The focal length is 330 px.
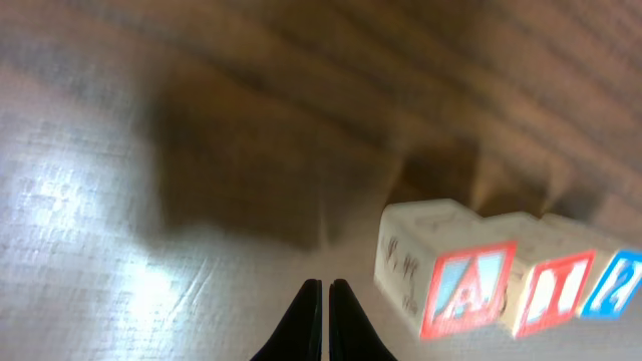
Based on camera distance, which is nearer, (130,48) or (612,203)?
(130,48)

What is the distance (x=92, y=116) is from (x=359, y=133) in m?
0.07

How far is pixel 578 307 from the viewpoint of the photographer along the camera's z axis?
4.73 inches

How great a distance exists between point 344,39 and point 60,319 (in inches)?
4.42

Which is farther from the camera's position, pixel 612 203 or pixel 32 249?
pixel 612 203

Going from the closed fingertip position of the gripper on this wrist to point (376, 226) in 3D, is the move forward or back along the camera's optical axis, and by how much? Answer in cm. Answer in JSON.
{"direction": "forward", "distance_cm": 2.1}

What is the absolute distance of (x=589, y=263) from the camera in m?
0.11

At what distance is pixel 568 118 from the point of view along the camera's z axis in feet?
0.42

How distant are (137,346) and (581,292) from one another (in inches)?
6.04

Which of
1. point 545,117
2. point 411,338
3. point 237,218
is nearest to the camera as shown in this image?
point 237,218

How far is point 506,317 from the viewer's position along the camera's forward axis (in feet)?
0.37

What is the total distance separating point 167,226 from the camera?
9.2 centimetres

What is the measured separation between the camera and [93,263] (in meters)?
0.09

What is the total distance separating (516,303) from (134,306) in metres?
0.12

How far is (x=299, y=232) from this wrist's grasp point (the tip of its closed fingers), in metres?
0.02

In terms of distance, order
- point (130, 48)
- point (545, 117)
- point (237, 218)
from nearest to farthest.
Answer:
point (130, 48), point (237, 218), point (545, 117)

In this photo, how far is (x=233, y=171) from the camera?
0.09m

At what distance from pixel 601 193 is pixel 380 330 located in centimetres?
12.4

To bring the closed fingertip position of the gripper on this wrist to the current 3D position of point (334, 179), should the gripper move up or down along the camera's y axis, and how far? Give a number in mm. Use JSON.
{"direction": "up", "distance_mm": 34}

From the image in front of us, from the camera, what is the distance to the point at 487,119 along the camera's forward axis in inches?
4.54

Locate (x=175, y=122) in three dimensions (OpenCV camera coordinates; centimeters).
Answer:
(-3.8, -1.5, 8.3)

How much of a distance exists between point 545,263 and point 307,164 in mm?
82

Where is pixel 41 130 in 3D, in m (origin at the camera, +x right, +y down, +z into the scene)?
(-0.065, -0.012, 0.074)

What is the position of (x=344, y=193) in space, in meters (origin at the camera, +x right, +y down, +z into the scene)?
(0.007, 0.004, 0.106)

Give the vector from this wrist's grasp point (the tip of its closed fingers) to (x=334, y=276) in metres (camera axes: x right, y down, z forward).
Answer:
(0.005, 0.001, 0.022)

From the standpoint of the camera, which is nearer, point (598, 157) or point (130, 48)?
point (130, 48)

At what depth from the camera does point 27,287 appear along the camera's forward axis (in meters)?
0.09
